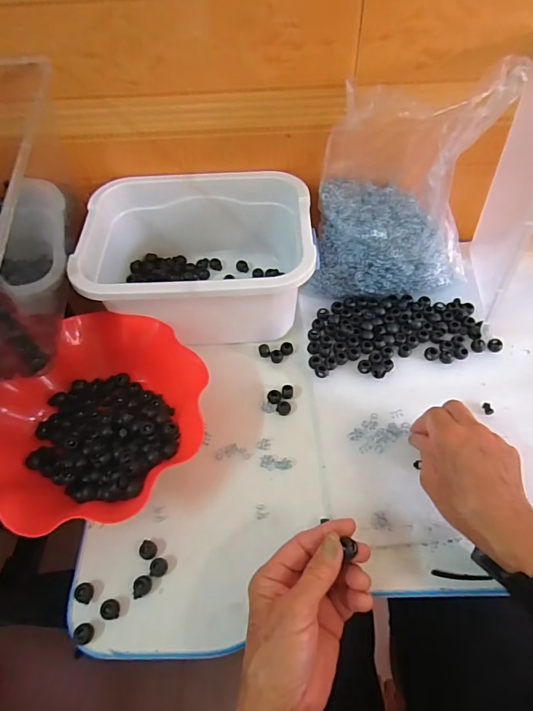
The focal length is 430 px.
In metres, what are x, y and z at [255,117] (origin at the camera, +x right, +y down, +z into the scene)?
(-0.011, -0.264, 0.484)

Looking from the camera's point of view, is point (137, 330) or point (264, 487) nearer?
point (264, 487)

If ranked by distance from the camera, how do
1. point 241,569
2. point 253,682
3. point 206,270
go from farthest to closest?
point 206,270, point 241,569, point 253,682

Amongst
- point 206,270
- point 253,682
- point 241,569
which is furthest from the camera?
point 206,270

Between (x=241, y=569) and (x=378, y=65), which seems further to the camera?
(x=378, y=65)

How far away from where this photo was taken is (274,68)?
0.436m

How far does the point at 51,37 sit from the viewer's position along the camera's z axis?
40.5 centimetres

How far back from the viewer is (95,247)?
482mm

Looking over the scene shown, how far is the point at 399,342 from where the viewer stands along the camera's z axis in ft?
1.629

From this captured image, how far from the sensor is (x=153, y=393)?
0.487 meters

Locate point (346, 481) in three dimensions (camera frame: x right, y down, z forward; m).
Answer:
(0.079, 0.124, 0.420)

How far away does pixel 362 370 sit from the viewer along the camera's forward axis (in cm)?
48.2

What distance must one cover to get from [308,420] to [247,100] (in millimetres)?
349

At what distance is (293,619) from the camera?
286 millimetres

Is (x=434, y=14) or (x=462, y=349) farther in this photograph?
(x=462, y=349)

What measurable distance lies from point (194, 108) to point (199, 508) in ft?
1.388

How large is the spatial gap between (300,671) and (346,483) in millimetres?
171

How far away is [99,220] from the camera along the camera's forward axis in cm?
49.3

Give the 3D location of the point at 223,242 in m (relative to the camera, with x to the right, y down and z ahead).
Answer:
(-0.059, -0.154, 0.596)

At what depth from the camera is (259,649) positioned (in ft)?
0.935

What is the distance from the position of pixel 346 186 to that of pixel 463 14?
7.43 inches

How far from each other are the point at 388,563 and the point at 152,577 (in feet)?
0.692

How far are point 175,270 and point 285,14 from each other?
30.4 centimetres
